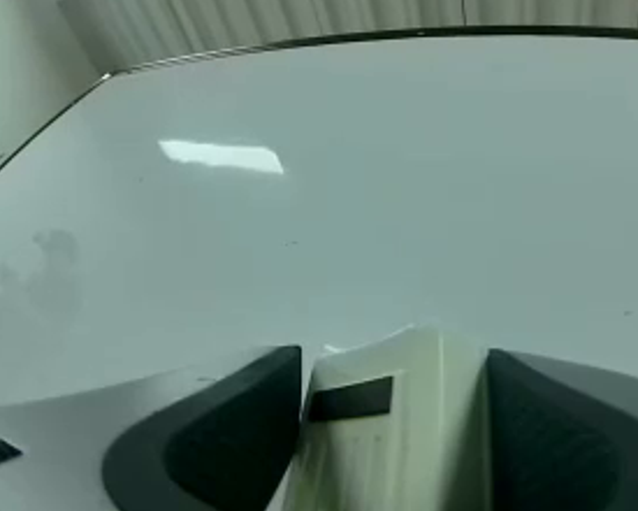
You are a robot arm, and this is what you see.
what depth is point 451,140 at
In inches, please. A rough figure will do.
6 inches
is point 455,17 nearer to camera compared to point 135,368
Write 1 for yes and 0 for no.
0
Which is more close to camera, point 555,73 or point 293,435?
point 293,435
